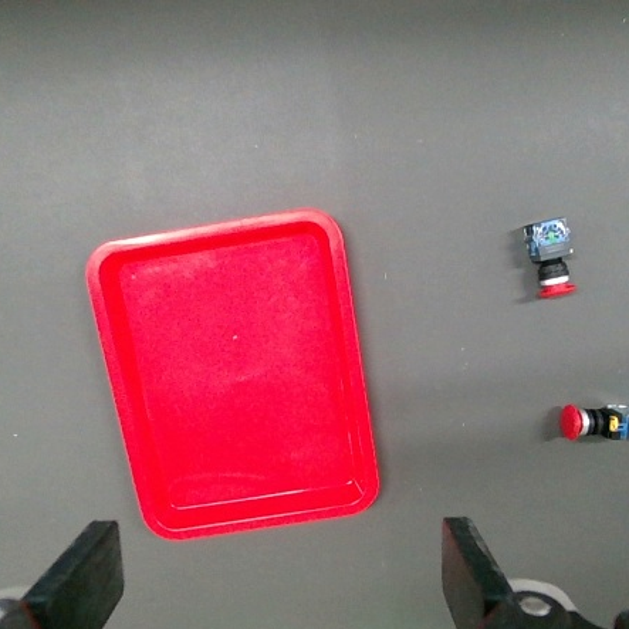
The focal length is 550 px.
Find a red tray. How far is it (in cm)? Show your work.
Pixel: (226, 318)
Edge pixels: (209, 226), (258, 527)
Apparent size = √((258 - 209)² + (527 - 226)²) = 305 px
Real size ≈ 33.5 cm
Distance from the camera = focal length · real size / apparent size = 550 · 33.5 / 305 = 60.4 cm
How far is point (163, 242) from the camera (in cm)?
56.7
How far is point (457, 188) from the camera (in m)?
0.572
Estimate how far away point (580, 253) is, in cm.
58.5
